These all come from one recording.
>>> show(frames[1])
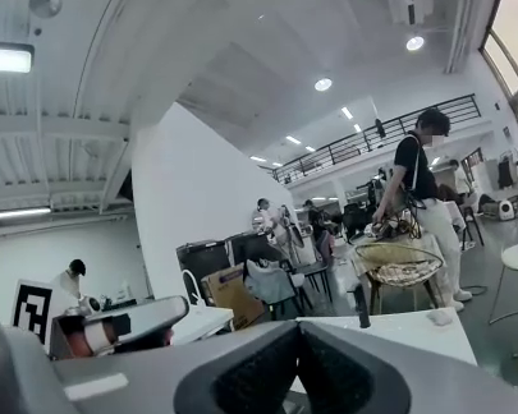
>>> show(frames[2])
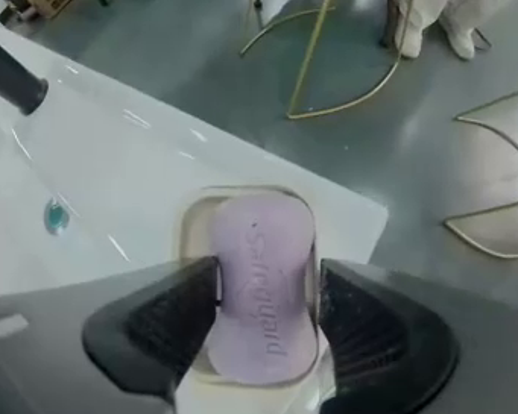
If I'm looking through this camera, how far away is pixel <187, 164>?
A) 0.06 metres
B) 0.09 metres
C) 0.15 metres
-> C
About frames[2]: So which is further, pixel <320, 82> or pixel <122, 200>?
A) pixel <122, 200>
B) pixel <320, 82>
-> B
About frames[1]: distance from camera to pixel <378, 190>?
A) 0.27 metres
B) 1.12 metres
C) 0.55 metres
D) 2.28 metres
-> D
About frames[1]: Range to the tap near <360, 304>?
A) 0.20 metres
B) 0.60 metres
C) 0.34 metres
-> B
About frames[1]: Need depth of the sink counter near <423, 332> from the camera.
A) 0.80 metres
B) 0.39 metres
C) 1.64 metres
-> B
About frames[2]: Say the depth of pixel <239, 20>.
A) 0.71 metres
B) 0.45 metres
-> A
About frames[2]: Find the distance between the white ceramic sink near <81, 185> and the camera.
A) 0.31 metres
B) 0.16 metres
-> B
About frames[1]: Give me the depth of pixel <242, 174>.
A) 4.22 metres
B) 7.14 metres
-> A
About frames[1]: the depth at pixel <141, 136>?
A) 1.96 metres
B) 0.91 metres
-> A
